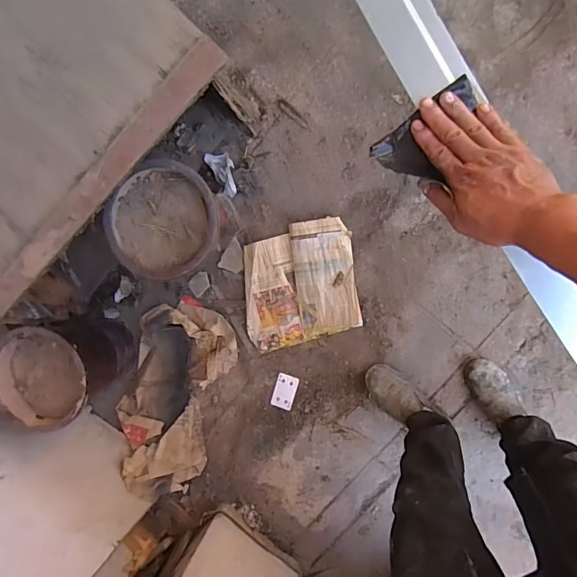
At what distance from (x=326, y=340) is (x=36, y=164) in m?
0.80

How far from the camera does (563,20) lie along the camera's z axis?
1089 millimetres

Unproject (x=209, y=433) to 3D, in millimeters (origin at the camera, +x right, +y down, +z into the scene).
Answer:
(-235, 431, 1313)

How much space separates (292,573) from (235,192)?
105.3cm

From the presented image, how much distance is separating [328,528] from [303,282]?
0.71 m

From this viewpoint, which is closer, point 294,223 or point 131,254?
point 131,254

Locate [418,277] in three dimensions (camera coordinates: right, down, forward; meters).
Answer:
(0.346, -0.029, 1.185)

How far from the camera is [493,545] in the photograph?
1.16m

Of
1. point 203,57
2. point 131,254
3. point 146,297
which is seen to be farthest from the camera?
point 146,297

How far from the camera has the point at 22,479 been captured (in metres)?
1.09

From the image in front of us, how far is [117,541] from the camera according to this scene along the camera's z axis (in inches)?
44.13

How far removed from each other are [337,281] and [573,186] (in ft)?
2.12

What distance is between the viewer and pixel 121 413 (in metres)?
1.34

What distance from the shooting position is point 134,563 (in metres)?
1.18

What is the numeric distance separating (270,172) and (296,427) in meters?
0.72

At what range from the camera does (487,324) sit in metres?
1.17

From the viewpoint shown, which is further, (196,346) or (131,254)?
(196,346)

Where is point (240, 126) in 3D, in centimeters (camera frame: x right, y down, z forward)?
(-13.2, -44.4, 121.5)

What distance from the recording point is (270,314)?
4.077 ft

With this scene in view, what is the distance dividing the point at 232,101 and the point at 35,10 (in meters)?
0.46

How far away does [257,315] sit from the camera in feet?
4.09

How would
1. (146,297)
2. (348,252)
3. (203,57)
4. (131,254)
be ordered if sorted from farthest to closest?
(146,297), (348,252), (131,254), (203,57)
